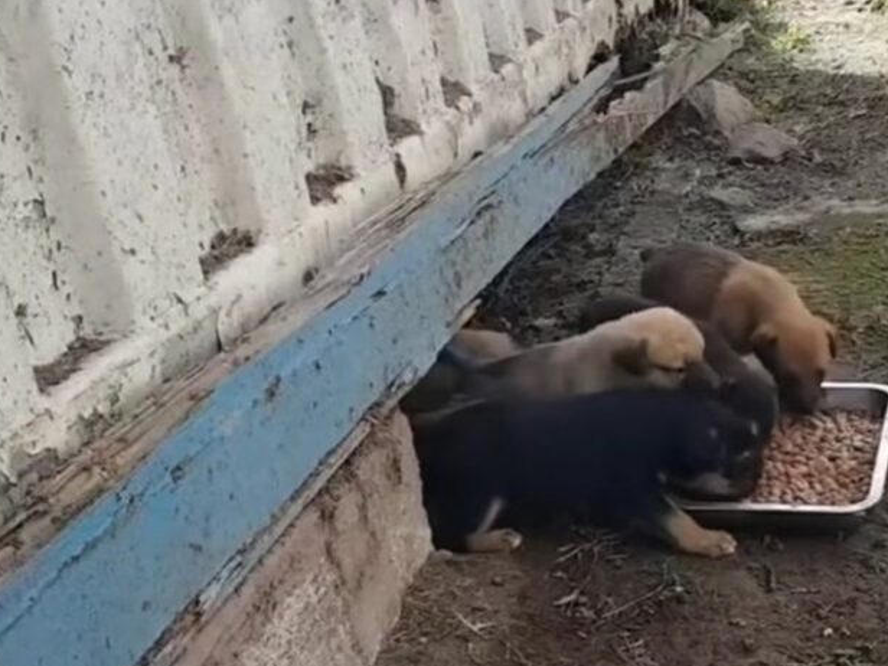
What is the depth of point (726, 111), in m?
5.562
